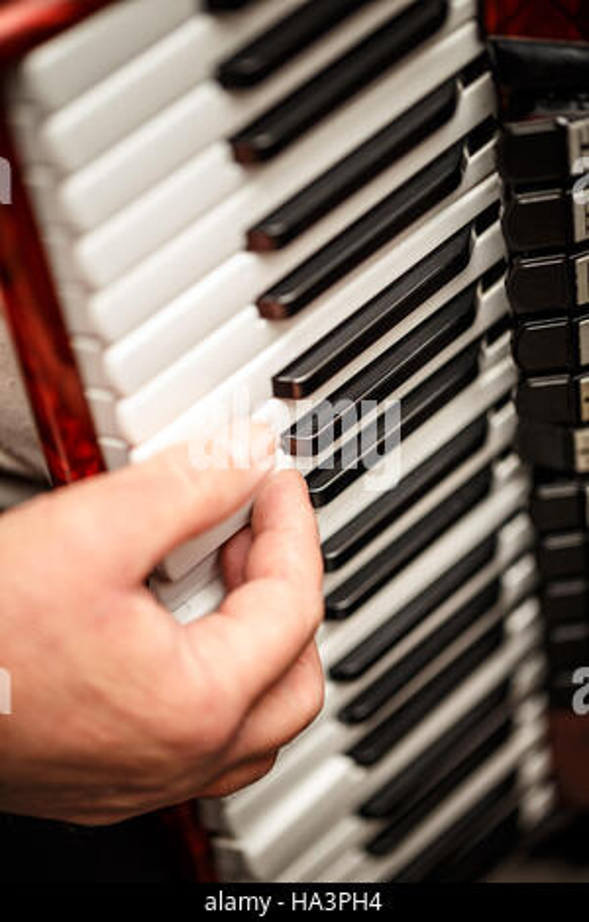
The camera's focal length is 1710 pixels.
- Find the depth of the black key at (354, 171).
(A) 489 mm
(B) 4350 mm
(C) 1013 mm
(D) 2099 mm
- A
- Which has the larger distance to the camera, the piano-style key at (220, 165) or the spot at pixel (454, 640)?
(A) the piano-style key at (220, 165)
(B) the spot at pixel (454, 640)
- B
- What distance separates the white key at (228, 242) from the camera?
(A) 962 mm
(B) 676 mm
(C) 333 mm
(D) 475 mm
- D
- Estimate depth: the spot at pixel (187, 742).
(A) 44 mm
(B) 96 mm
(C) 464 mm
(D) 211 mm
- C
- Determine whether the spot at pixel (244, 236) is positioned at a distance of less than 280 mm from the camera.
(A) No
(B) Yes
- A
